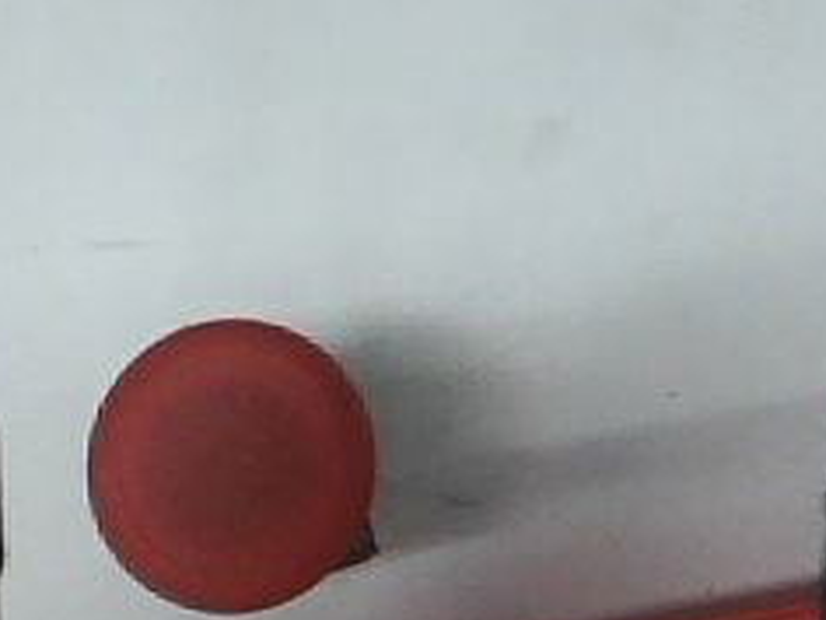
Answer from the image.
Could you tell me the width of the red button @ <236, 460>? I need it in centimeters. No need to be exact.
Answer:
4
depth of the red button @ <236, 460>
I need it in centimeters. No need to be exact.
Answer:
23
